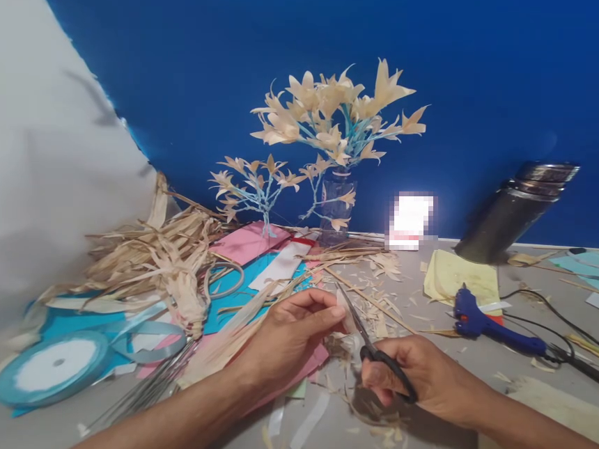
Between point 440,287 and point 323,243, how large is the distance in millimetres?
260

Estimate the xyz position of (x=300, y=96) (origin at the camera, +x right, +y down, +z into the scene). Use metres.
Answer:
(0.002, -0.191, 0.260)

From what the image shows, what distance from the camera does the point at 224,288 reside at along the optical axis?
38.8cm

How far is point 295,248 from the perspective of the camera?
1.524 ft

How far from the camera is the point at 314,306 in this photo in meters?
0.251

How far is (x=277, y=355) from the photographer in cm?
18.7

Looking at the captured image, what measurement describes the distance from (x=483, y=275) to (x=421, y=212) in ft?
0.691

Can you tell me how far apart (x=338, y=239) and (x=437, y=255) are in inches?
8.86

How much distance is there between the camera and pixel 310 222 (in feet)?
1.773

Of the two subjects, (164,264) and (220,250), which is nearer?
(164,264)

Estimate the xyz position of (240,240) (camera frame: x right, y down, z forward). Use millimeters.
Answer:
(-117, 46, 467)

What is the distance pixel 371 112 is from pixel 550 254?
606 millimetres

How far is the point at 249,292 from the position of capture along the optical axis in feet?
1.234

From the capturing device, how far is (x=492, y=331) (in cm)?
27.1

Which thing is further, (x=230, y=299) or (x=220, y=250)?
(x=220, y=250)

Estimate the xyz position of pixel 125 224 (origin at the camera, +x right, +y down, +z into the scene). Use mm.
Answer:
(-308, 1, 446)

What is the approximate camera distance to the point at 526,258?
0.406 m

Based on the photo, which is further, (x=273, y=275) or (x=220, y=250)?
(x=220, y=250)

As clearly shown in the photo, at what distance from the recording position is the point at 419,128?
28.1 cm

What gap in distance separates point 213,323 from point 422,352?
0.275m

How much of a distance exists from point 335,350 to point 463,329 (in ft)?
0.634
